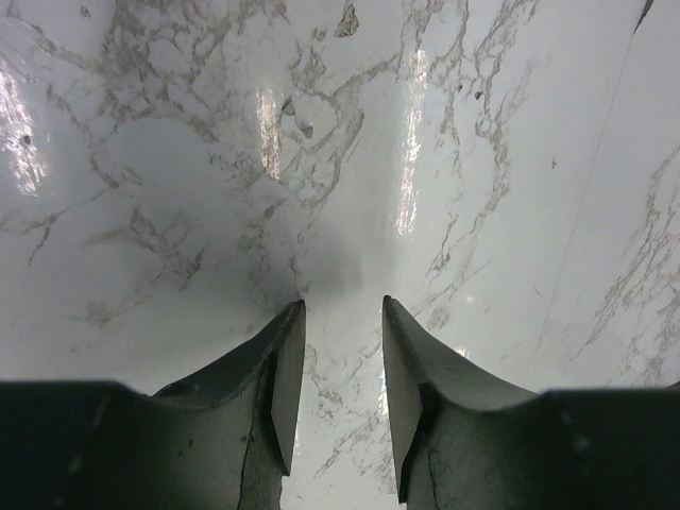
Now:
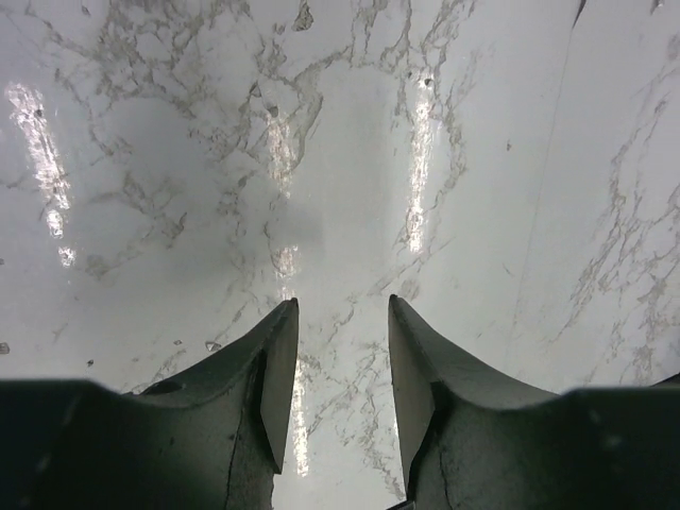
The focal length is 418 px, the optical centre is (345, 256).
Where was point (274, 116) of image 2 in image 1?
[308, 137]
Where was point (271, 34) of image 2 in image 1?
[310, 41]
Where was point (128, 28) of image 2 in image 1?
[138, 33]
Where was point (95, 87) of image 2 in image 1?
[97, 107]
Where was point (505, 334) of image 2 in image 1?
[528, 354]
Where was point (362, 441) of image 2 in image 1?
[379, 469]
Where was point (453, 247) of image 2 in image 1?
[487, 271]
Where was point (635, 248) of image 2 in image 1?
[662, 262]
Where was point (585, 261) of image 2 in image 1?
[613, 279]
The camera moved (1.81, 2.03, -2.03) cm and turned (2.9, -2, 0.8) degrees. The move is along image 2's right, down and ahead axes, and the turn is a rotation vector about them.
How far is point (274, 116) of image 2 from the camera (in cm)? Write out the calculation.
In image 1: (308, 137)
Lens distortion: small
Without the rotation = (308, 137) rotated by (-2.9, 2, -0.8) degrees = (322, 160)
Disparity in x = 322 - 274 = 48 px
Pixels from centre = 322 - 345 = -23 px
Depth = (focal length * move right - pixels from centre * move ahead) / disparity = (418 * 1.81 - (-23) * (-2.03)) / 48 = (756.58 - 46.69) / 48 = 709.89 / 48 = 14.8 cm
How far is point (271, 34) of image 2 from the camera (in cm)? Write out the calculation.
In image 1: (310, 41)
Lens distortion: small
Without the rotation = (310, 41) rotated by (-2.9, 2, -0.8) degrees = (323, 68)
Disparity in x = 323 - 271 = 52 px
Pixels from centre = 323 - 345 = -22 px
Depth = (focal length * move right - pixels from centre * move ahead) / disparity = (418 * 1.81 - (-22) * (-2.03)) / 52 = (756.58 - 44.66) / 52 = 711.92 / 52 = 13.7 cm
